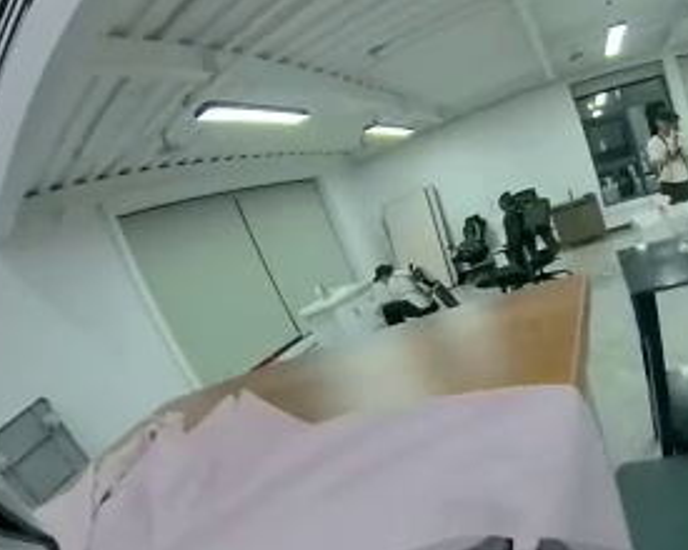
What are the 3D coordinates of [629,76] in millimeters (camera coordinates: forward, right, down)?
(4159, 3612, -3118)

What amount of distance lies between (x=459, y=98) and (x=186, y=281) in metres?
4.363

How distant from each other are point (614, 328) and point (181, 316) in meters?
4.207

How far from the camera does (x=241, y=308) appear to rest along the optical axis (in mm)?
4957

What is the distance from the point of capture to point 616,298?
8.498ft

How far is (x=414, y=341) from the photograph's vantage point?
395 millimetres

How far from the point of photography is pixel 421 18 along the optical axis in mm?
3132

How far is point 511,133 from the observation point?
519.4cm

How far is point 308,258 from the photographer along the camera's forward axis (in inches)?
241.61

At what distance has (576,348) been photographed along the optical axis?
8.03 inches

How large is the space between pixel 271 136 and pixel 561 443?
5333mm

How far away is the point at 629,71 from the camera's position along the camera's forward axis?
4151 millimetres

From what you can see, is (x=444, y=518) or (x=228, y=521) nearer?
(x=444, y=518)

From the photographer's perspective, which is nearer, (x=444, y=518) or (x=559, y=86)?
(x=444, y=518)

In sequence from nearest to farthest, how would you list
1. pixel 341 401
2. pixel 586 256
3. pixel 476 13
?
pixel 341 401 < pixel 476 13 < pixel 586 256

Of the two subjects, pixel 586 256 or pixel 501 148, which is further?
pixel 501 148

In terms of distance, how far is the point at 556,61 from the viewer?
438.1cm

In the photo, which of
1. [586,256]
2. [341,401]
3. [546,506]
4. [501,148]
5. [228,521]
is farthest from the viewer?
[501,148]

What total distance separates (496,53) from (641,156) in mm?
2558

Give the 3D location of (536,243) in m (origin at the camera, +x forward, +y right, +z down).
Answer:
(3.697, 1.976, -0.401)

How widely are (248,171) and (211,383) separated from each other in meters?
2.747

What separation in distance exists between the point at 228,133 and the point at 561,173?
433.1 cm

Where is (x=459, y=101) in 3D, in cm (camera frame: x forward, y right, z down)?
(546.6, 150.9, -265.8)
